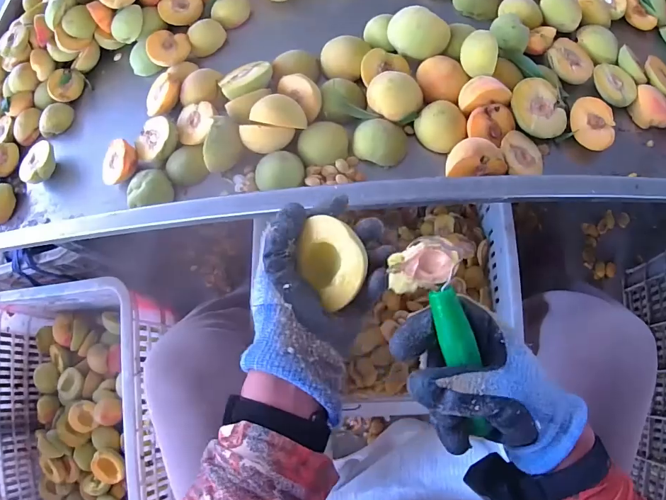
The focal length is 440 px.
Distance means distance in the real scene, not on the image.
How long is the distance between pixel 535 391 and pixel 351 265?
5.88 inches

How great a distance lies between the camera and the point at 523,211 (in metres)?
0.788

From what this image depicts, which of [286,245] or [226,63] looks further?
[226,63]

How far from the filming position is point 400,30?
46.5 cm

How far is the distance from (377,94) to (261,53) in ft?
0.781

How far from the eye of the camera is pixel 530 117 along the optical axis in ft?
1.387

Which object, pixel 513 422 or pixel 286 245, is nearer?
pixel 513 422

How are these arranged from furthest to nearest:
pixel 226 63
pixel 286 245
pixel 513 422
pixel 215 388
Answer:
1. pixel 226 63
2. pixel 215 388
3. pixel 286 245
4. pixel 513 422

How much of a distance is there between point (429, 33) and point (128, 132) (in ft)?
1.352

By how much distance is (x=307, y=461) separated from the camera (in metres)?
0.258

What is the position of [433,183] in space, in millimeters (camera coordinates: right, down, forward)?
(93, -62, 393)

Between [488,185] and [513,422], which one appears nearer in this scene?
[513,422]

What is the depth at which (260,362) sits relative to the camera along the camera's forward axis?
0.878ft

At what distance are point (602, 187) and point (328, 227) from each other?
0.312m

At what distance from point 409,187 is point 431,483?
1.006 ft

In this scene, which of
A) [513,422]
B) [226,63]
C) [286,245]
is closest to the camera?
[513,422]

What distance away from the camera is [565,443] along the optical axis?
0.238 metres

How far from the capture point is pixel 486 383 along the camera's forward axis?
0.237 meters

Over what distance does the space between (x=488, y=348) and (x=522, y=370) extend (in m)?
0.027

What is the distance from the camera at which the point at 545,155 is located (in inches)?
17.39

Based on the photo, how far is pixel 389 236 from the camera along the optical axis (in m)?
0.693

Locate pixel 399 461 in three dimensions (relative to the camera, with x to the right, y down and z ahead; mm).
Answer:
(82, 238, 453)

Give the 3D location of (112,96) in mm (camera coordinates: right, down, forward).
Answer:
(-316, -237, 558)
